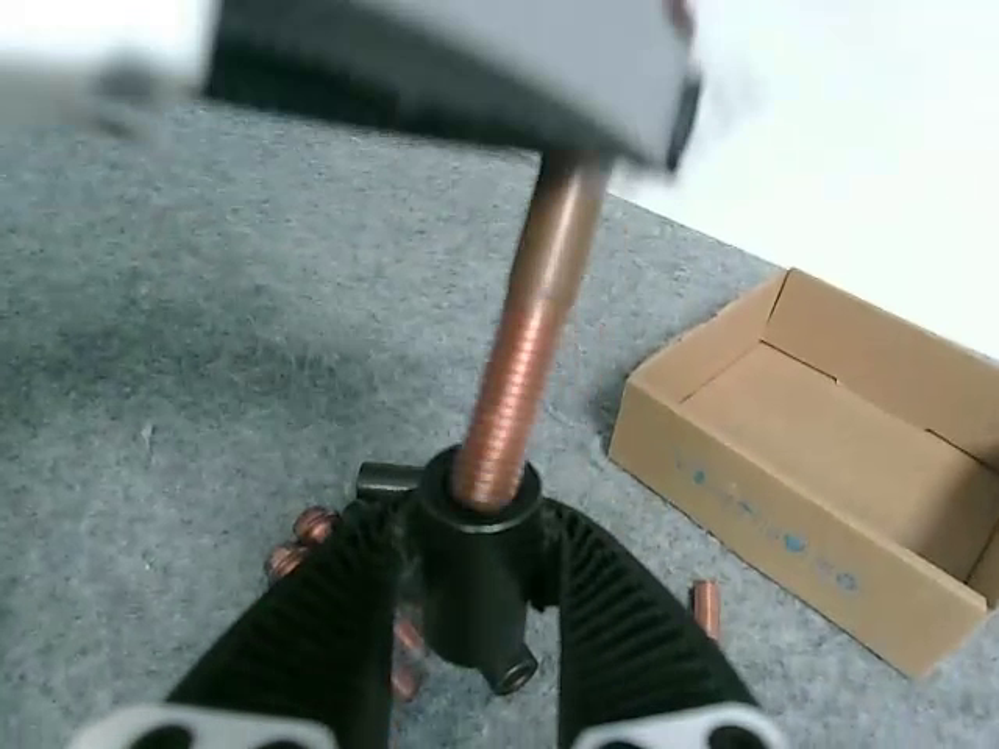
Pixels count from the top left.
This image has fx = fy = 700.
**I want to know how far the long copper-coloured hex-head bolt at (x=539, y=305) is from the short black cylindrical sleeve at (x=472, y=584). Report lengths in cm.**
roughly 4.6 centimeters

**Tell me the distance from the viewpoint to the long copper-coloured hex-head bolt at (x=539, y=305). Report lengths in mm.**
Somewhere near 100 millimeters.

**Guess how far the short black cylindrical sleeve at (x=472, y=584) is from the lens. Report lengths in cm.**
I'd estimate 11.1 centimeters.

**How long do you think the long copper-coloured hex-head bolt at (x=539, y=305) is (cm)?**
About 5.4 centimeters, I think.

